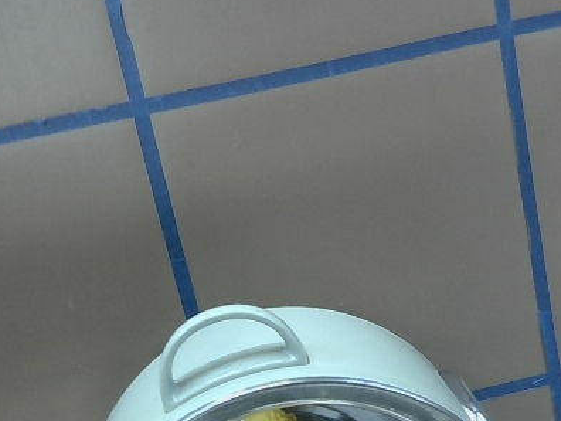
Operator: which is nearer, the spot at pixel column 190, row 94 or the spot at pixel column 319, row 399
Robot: The spot at pixel column 319, row 399
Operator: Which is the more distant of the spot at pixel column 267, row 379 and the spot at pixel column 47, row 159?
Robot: The spot at pixel column 47, row 159
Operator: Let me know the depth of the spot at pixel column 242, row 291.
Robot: 43.0 centimeters
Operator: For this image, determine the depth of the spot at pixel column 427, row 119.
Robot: 42.9 centimeters
